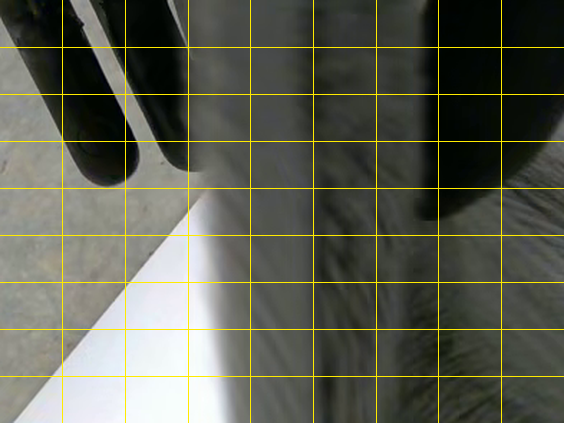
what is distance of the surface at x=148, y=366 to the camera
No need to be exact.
390 mm

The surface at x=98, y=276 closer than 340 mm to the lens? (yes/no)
no

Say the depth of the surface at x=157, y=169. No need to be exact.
529 mm

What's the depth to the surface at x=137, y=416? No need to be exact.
358 mm

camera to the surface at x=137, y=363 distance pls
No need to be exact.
405 mm

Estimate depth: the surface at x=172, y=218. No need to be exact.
539 mm

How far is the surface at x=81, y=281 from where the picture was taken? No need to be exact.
508 mm

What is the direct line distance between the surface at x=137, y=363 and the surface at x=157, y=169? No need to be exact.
193 mm

